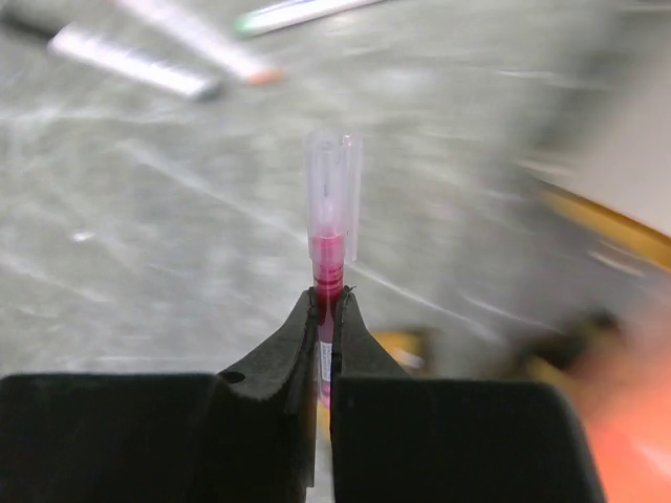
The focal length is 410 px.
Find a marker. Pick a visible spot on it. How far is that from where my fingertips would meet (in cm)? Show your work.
Where the fingertips would meet: pixel (328, 300), depth ≈ 14.9 cm
Marker: pixel (68, 41), depth ≈ 25.2 cm
Ahead = object depth - fingertip depth = 25.2 - 14.9 = 10.3 cm
Right of the fingertips ≈ -16.4 cm
Down from the fingertips ≈ -14.7 cm
Straight-line distance = √(ahead² + right² + down²) = √(10.3² + (-16.4)² + (-14.7)²) = 24.3 cm
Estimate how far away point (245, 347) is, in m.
0.38
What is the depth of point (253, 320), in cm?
36.3
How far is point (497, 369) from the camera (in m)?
0.43
